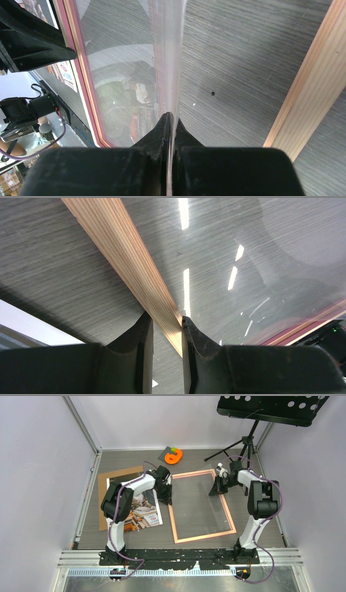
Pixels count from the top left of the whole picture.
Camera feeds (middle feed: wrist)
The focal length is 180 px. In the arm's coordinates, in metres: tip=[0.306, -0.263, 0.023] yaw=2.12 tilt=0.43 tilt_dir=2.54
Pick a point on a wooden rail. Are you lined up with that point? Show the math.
Wooden rail: at (122, 251)
Where the gripper would land: (169, 318)
Offset right in the image ≈ -0.029 m
Offset up in the image ≈ 0.069 m
Image right, in the arm's axes = (cos(yaw), sin(yaw)) = (cos(2.12), sin(2.12)) = (-0.522, 0.853)
Image up, in the arm's axes = (-sin(yaw), cos(yaw)) = (-0.853, -0.522)
Move = offset right × image right + offset up × image up = -0.029 × (-0.522, 0.853) + 0.069 × (-0.853, -0.522) = (-0.044, -0.061) m
Target = tip + move = (0.306, -0.263) + (-0.044, -0.061) = (0.262, -0.324) m
Length of the move = √((-0.044)² + (-0.061)²) = 0.075 m
Lined up (within 0.02 m)? 0.075 ≥ 0.02, so no
